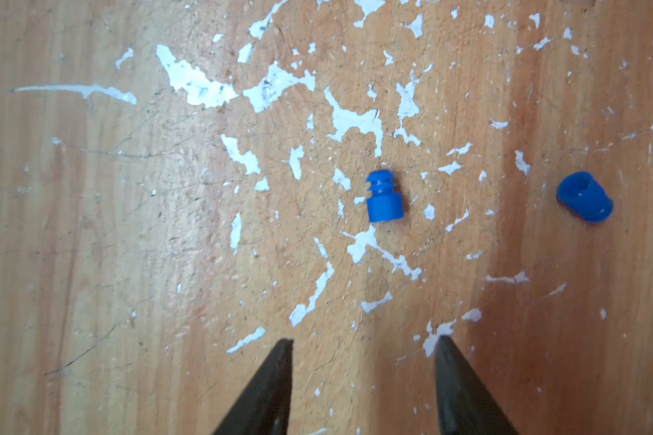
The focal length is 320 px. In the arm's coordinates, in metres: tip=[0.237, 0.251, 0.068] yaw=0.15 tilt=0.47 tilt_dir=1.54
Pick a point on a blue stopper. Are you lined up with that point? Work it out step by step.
Blue stopper: pixel (579, 192)
Going straight down, the gripper lands at: (356, 290)
Offset right in the image: about 0.099 m
Offset up in the image: about 0.044 m
Image right, in the arm's axes = (cos(yaw), sin(yaw)) = (cos(0.15), sin(0.15)) = (0.989, 0.149)
Image up, in the arm's axes = (-sin(yaw), cos(yaw)) = (-0.149, 0.989)
Move = offset right * image right + offset up * image up = 0.099 * (0.989, 0.149) + 0.044 * (-0.149, 0.989) = (0.091, 0.058) m
Target = tip + move = (0.237, 0.251) + (0.091, 0.058) = (0.328, 0.309) m
Distance to move = sqrt(0.091^2 + 0.058^2) = 0.108 m
Lined up (within 0.02 m)? 0.108 >= 0.02, so no
